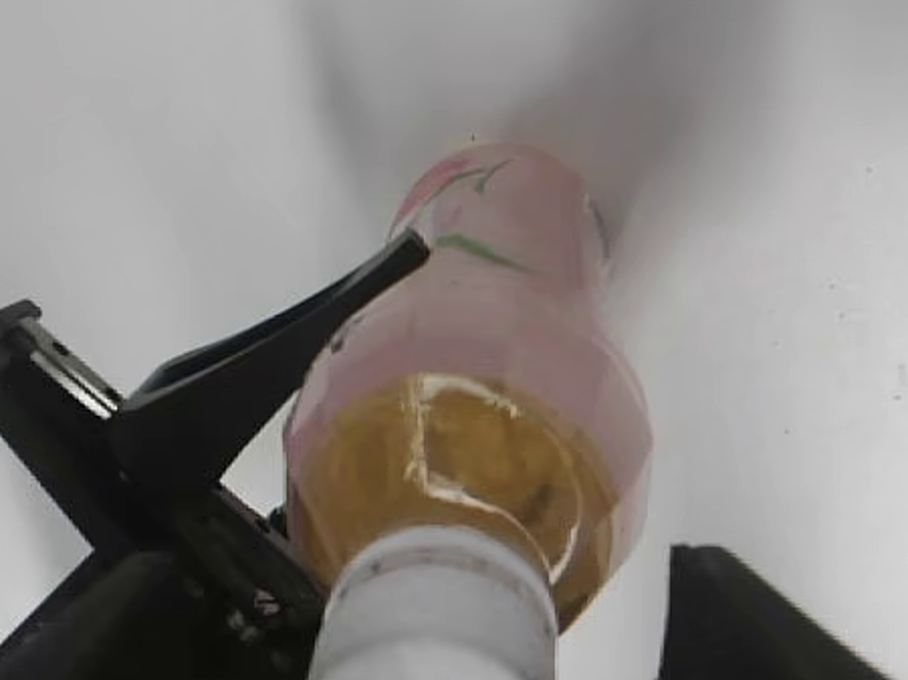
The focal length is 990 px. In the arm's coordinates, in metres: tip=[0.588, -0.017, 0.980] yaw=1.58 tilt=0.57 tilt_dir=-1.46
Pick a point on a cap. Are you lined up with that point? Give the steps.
Cap: pixel (430, 678)
Spot straight below the gripper: (425, 622)
Gap right in the picture ≈ 0.004 m
Gap up in the picture ≈ -0.003 m
Picture right, in the arm's axes = (cos(yaw), sin(yaw)) = (cos(1.58), sin(1.58)) = (-0.009, 1.000)
Picture up, in the arm's axes = (-sin(yaw), cos(yaw)) = (-1.000, -0.009)
Move = gap right × picture right + gap up × picture up = 0.004 × (-0.009, 1.000) + (-0.003) × (-1.000, -0.009) = (0.003, 0.004) m
Target = tip + move = (0.588, -0.017) + (0.003, 0.004) = (0.591, -0.013) m
Length of the move = √(0.003² + 0.004²) = 0.005 m
Lined up (within 0.02 m)? 0.005 < 0.02, so yes
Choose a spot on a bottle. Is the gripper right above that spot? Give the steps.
Bottle: pixel (491, 414)
Spot straight below the gripper: (425, 622)
Gap right in the picture ≈ -0.010 m (measured in the arm's xy plane; from this camera angle, the point appears right of the landing spot)
Gap up in the picture ≈ 0.010 m
Picture right, in the arm's axes = (cos(yaw), sin(yaw)) = (cos(1.58), sin(1.58)) = (-0.009, 1.000)
Picture up, in the arm's axes = (-sin(yaw), cos(yaw)) = (-1.000, -0.009)
Move = gap right × picture right + gap up × picture up = -0.010 × (-0.009, 1.000) + 0.010 × (-1.000, -0.009) = (-0.010, -0.010) m
Target = tip + move = (0.588, -0.017) + (-0.010, -0.010) = (0.578, -0.027) m
Length of the move = √((-0.010)² + (-0.010)²) = 0.014 m
Lined up (within 0.02 m)? 0.014 < 0.02, so yes
